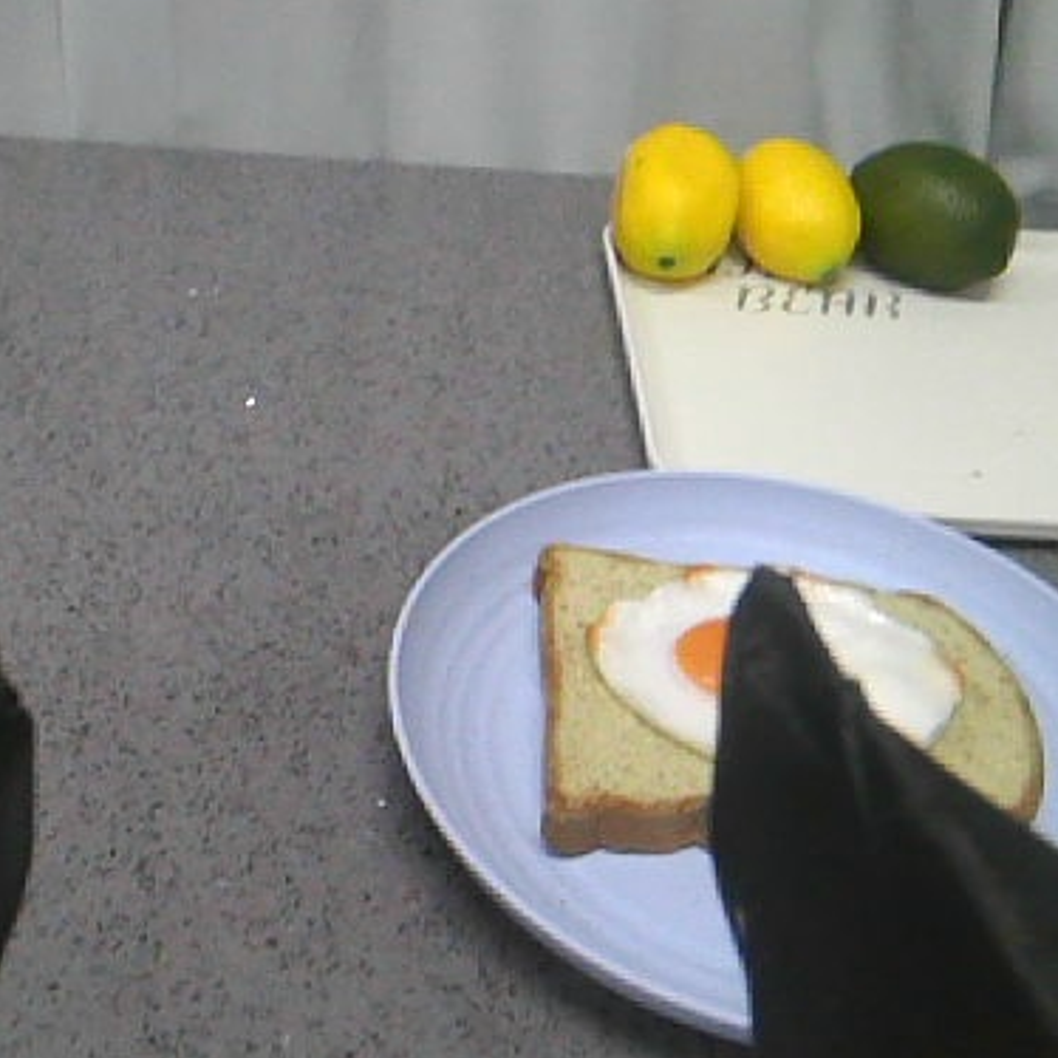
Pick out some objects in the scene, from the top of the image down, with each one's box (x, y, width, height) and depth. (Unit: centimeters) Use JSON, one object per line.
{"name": "yellow lemon", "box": [611, 124, 127, 159], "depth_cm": 65.8}
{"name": "yellow lemon", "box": [736, 139, 124, 147], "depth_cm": 66.7}
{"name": "bread slice", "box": [535, 543, 509, 311], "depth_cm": 38.1}
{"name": "fried egg", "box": [588, 569, 374, 186], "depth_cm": 41.1}

